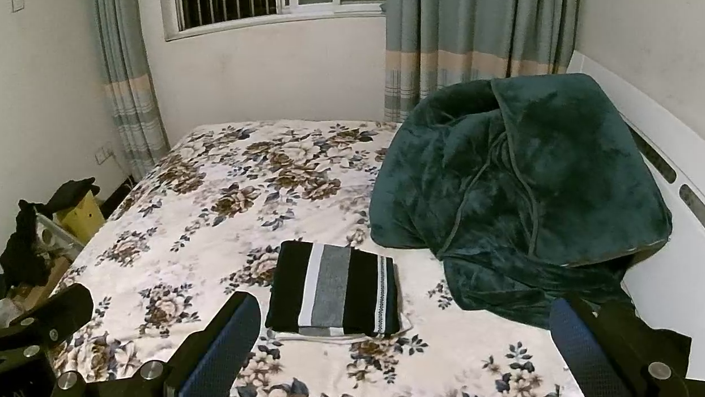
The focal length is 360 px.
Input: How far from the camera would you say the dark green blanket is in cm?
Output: 96 centimeters.
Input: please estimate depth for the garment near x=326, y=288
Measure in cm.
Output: 83 centimeters.
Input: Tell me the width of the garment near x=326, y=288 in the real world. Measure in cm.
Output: 32 centimeters.
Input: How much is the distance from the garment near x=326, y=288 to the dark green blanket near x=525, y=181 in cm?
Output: 61 centimeters.
